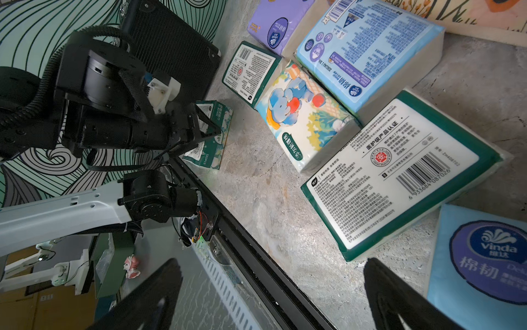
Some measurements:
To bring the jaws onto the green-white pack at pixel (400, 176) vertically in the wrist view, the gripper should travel 3 mm up.
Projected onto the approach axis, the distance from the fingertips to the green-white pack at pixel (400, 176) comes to 83 mm.
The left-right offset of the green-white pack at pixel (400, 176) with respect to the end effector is 117 mm right.
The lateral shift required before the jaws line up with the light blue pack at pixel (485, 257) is 149 mm right.
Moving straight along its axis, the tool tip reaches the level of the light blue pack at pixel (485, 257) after 26 mm.
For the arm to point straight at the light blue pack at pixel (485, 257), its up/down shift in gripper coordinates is 24 mm down.
